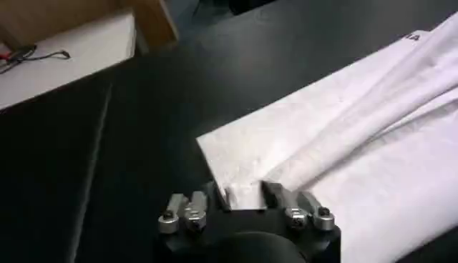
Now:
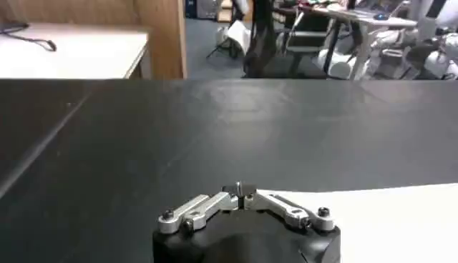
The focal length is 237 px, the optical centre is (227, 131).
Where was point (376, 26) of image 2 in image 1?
out of view
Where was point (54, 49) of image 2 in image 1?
[68, 56]
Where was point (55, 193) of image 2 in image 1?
[125, 137]
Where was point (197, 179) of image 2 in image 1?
[207, 100]
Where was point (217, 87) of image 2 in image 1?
[204, 35]
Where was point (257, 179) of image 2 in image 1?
[247, 86]
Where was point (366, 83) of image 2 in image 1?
out of view
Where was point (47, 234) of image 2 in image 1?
[133, 154]
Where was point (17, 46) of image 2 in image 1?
[41, 65]
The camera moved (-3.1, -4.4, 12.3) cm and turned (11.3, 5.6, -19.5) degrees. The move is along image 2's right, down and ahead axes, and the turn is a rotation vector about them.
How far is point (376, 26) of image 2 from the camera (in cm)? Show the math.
Match in image 1: out of view, so can't triangulate
Depth ≈ 144.0 cm
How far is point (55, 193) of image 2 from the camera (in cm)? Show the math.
Match in image 1: (125, 137)
Lens distortion: small
With the camera's turn undone = (125, 137) rotated by (-11.3, -5.6, 19.5) degrees = (91, 144)
Parallax in y = 144 − 193 = -49 px
Pixels from centre = 144 − 131 = 13 px
Depth = (focal length × move down − pixels from centre × move ahead) / parallax = (237 × (-4.4) − 13 × 12.3) / (-49) = (-1042.8 − 159.9) / (-49) = -1202.7 / (-49) = 24.5 cm
